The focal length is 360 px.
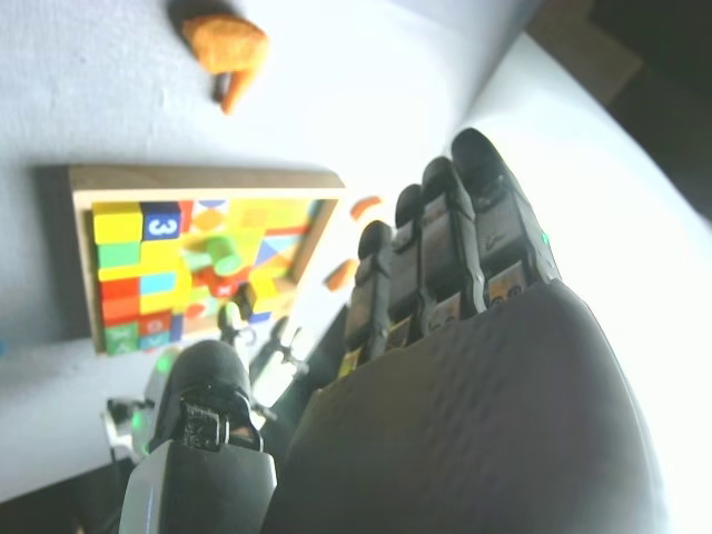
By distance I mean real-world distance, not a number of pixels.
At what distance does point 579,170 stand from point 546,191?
0.057 meters

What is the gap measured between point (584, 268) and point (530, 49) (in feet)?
0.983

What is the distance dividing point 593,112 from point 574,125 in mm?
23

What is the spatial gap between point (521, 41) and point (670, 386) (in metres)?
0.473

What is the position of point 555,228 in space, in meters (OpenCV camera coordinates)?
(0.263, -0.071, 0.531)

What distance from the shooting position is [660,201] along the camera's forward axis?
0.401 m

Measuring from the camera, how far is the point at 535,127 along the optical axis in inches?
17.78

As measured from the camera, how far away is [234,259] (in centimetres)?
36.9

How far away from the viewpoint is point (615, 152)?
0.417m

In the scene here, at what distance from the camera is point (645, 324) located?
474 mm

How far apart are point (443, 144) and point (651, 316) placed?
35.1cm

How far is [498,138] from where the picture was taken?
485mm

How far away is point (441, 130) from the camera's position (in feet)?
1.493

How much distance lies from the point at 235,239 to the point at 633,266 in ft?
1.571

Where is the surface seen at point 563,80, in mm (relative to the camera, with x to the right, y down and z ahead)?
(214, -225, 411)

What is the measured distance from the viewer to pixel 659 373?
18.85 inches

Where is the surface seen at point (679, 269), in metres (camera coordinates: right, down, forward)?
(0.350, -0.008, 0.413)

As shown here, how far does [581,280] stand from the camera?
533 millimetres
